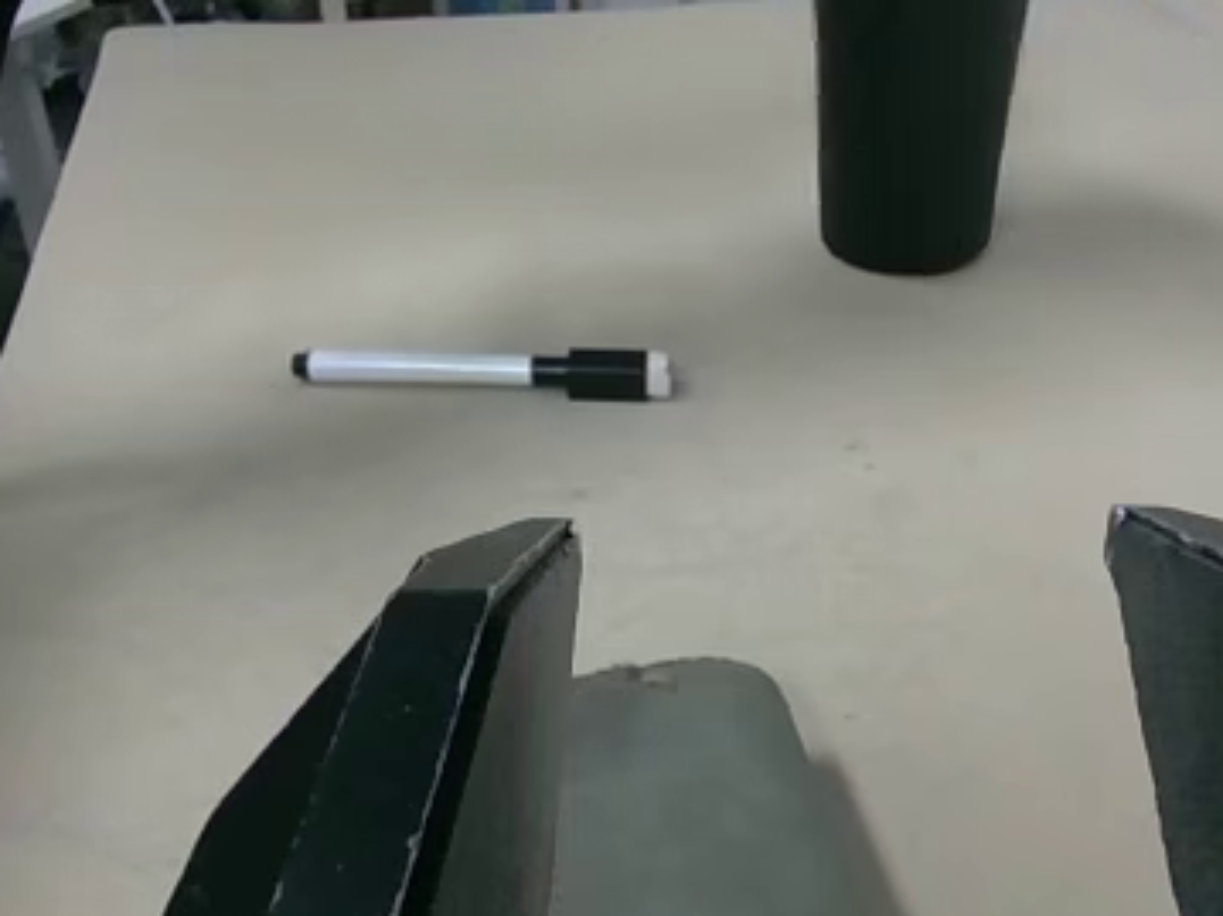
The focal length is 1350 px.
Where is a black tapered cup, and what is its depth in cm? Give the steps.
Position in the image: (924, 73)
Edges: (815, 79), (1015, 68)
Size in pixels = sqrt((1015 - 815)**2 + (79 - 68)**2) = 200 px
True size ~ 6.3 cm
Depth = focal length * true size / size in pixels = 1350 * 6.3 / 200 = 42.5 cm
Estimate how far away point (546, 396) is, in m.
0.383
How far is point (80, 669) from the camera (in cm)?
28.6
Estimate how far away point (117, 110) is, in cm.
58.6
